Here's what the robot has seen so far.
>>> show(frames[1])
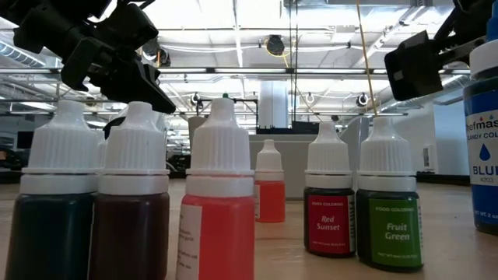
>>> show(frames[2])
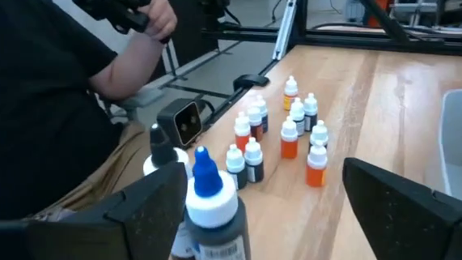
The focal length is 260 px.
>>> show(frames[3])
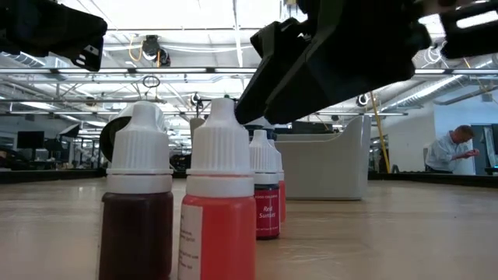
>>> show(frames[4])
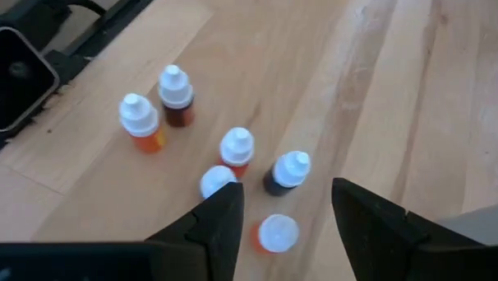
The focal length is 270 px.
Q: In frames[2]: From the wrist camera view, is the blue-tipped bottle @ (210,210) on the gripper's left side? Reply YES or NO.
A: YES
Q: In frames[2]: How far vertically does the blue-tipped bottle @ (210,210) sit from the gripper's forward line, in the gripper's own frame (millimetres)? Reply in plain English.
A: The blue-tipped bottle @ (210,210) is 29 millimeters down.
